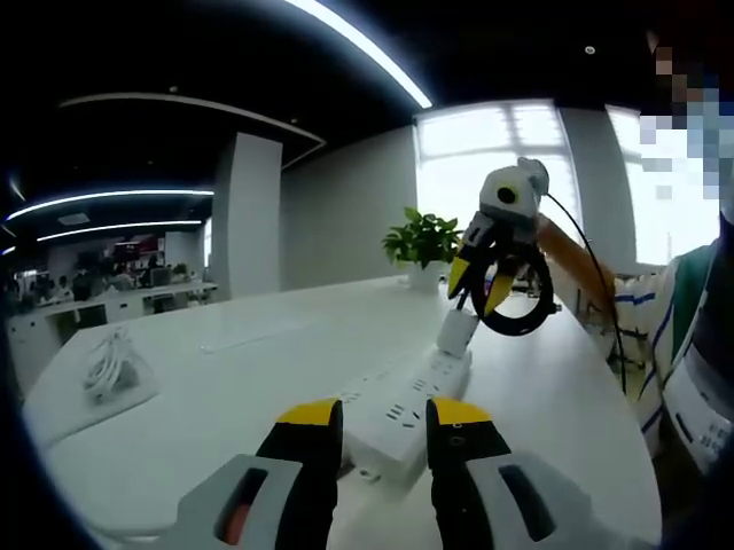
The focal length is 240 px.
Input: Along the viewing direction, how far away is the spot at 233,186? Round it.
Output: About 216 cm.
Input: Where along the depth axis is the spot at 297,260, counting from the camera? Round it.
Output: About 358 cm.
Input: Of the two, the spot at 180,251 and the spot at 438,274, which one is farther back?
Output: The spot at 180,251.
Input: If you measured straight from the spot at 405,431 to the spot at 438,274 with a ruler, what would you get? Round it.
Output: About 83 cm.
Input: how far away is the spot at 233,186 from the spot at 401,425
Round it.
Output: About 285 cm.
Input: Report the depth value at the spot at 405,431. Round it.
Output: About 13 cm.
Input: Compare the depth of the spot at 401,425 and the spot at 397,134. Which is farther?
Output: The spot at 397,134.
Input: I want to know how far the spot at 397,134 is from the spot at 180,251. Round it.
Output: About 511 cm.
